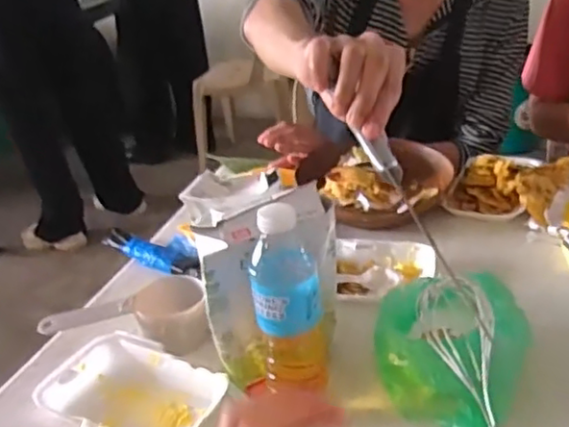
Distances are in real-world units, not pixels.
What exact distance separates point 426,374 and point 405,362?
0.025 m

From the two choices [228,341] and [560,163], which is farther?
[560,163]

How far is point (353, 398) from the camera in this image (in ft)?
2.052

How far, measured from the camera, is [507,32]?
108.9 centimetres

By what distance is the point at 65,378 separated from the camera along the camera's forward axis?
0.672 m

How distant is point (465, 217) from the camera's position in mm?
906

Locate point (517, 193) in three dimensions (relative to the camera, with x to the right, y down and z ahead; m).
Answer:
(0.329, -0.028, 0.887)

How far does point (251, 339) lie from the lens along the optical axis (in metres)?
0.635

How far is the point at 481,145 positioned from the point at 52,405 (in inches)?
32.37

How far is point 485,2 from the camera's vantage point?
108.0 cm

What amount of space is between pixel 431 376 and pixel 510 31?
738mm

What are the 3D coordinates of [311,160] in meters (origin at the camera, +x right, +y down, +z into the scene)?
(0.044, -0.083, 1.003)

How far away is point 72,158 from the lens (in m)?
2.408

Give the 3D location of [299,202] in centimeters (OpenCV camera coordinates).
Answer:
(1.4, -1.0, 57.1)

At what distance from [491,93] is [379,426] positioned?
0.725 metres

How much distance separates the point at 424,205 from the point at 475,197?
0.302 ft

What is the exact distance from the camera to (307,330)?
1.860 ft

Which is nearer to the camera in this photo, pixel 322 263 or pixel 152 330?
pixel 322 263

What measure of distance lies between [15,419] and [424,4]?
83.4 centimetres

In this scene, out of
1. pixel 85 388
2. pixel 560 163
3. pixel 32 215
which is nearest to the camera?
pixel 85 388

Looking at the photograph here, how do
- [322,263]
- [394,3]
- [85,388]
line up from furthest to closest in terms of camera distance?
[394,3], [85,388], [322,263]

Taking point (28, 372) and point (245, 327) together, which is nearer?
point (245, 327)

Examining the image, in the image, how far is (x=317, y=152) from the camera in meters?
1.009
